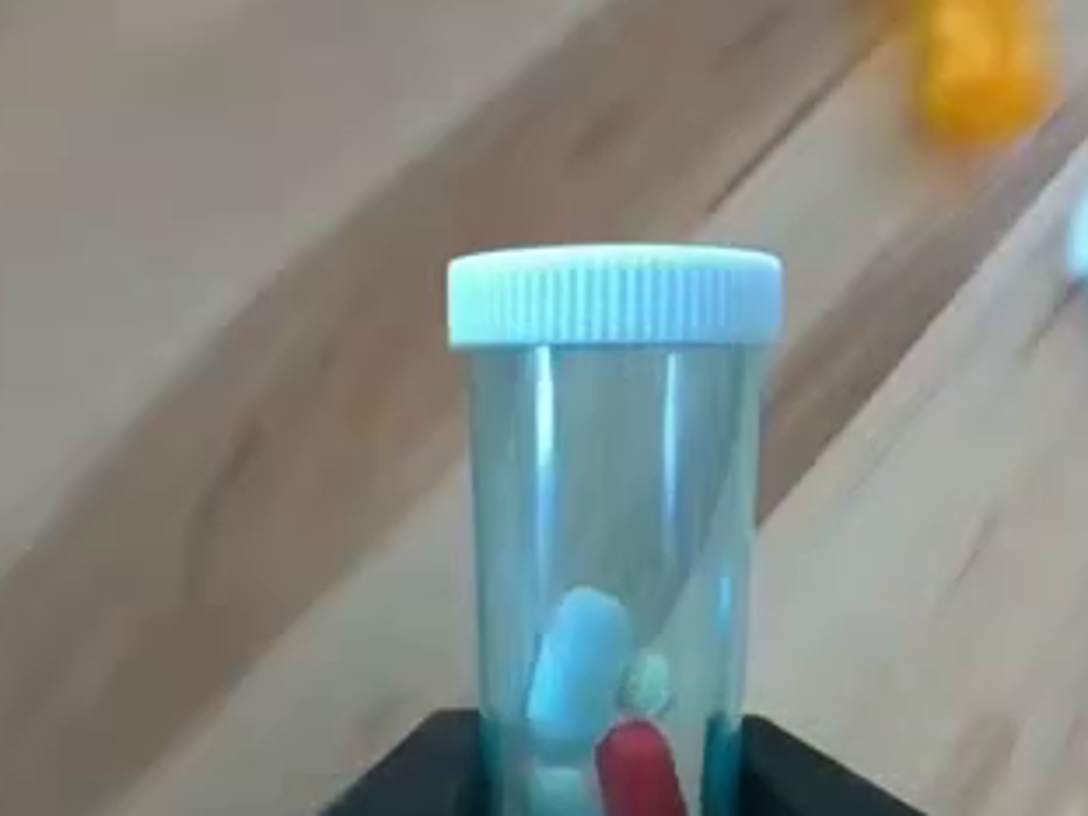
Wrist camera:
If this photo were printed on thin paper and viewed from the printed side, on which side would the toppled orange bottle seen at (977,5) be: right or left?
right
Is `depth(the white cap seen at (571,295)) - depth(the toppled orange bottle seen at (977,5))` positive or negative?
negative
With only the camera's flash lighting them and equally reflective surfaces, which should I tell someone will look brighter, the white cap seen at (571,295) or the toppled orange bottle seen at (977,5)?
the white cap
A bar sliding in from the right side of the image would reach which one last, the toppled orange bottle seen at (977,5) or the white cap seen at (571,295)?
the white cap
